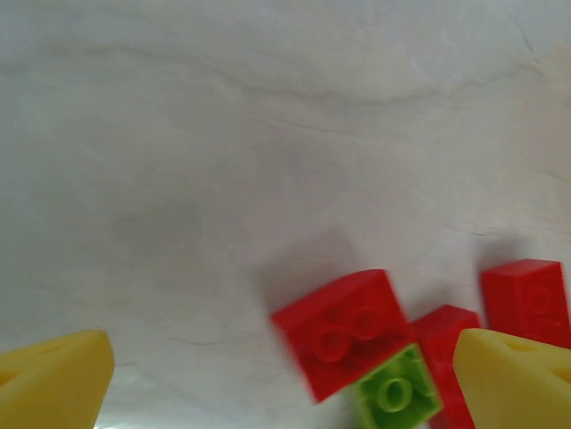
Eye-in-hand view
Operator: Suppose the gripper grabbed at its current spot and missed the lime green brick located at (395, 397); from the camera's view, was the lime green brick located at (395, 397) to the right or left of the miss?
[A] right [B] left
Robot: A
Operator: A horizontal line sweeps up the photo from the bottom edge. Which of the lime green brick located at (395, 397) or the red lego located at (348, 326) does it touch first?
[A] the red lego [B] the lime green brick
Robot: B
